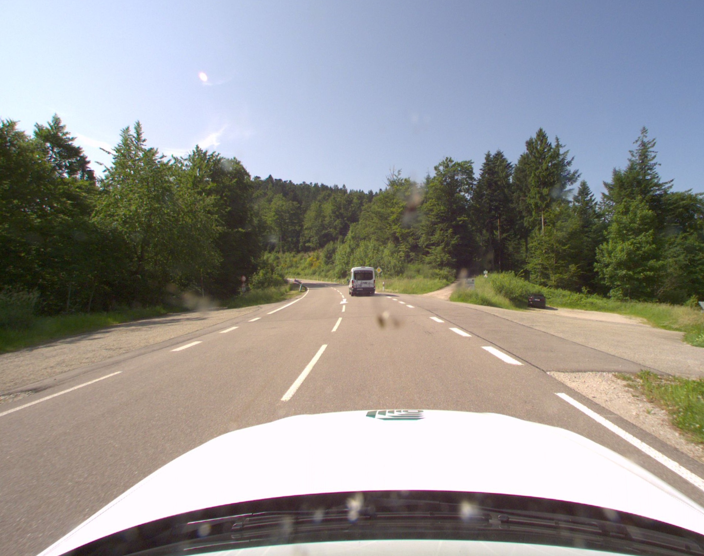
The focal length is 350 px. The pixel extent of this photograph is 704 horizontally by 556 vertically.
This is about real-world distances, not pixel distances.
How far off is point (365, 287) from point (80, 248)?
19.5 metres

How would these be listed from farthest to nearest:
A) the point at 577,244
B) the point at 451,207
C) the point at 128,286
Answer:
the point at 451,207
the point at 577,244
the point at 128,286

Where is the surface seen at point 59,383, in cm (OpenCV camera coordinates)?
(-477, 173, 642)

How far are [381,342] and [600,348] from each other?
4925mm

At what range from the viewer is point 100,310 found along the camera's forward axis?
91.4 feet

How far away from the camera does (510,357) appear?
632 cm

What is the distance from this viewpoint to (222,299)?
54.1 metres

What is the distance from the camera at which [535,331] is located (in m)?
9.85

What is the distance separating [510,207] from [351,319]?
182ft

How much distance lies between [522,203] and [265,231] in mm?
54241

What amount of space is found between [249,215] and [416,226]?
32800 mm

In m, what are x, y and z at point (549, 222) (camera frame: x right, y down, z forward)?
(28.45, -7.79, 47.36)

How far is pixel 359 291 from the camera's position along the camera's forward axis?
2855 cm

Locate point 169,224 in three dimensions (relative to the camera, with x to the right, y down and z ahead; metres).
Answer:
(-14.85, -4.37, 31.07)

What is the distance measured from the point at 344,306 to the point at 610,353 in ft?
44.7

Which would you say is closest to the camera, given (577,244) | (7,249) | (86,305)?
(7,249)

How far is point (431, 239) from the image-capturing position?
59481mm

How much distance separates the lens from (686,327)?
10150 mm

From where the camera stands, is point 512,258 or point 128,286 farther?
point 512,258

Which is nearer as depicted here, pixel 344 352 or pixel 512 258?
pixel 344 352

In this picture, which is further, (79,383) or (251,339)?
(251,339)

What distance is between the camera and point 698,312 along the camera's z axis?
994 cm

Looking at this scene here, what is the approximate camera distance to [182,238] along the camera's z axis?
1258 inches
